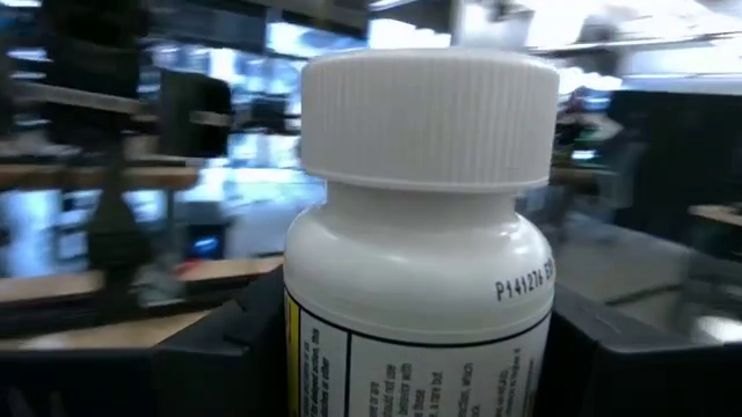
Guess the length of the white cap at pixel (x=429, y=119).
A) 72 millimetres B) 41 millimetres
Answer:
B)
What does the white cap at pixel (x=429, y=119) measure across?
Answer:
19 millimetres.
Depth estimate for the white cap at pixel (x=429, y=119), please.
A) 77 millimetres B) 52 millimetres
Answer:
B)
